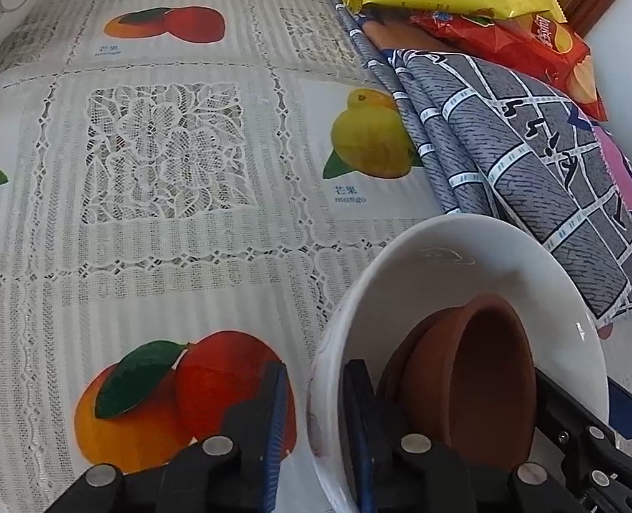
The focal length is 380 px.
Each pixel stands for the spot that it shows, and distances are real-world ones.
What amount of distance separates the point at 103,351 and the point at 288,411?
73mm

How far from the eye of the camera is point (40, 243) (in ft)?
0.425

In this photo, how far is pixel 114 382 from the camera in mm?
119

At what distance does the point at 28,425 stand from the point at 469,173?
0.739ft

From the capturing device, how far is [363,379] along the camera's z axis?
0.309 feet

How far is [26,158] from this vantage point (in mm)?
140

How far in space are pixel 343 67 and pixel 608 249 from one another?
0.196 meters

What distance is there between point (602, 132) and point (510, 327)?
283mm

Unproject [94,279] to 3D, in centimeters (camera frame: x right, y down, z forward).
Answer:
(-8.6, 0.8, 13.2)

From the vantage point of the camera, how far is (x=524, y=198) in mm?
156

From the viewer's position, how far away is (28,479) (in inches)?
3.59

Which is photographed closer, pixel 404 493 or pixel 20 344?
pixel 404 493

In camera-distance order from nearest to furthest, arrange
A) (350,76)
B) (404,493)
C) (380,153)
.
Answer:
(404,493), (380,153), (350,76)

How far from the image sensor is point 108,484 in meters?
0.059

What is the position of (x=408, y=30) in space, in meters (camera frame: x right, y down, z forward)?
(0.077, -0.190, 0.275)

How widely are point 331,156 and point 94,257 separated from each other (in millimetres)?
125

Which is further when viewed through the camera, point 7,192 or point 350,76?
point 350,76

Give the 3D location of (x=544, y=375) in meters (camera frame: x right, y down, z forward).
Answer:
(0.089, 0.045, 0.125)

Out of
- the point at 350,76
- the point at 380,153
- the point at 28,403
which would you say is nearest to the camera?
the point at 28,403

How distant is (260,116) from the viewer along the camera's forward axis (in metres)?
0.192

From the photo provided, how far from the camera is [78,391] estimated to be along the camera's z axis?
0.371 feet

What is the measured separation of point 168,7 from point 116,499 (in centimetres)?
28.9

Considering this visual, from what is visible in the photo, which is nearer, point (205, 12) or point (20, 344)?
point (20, 344)
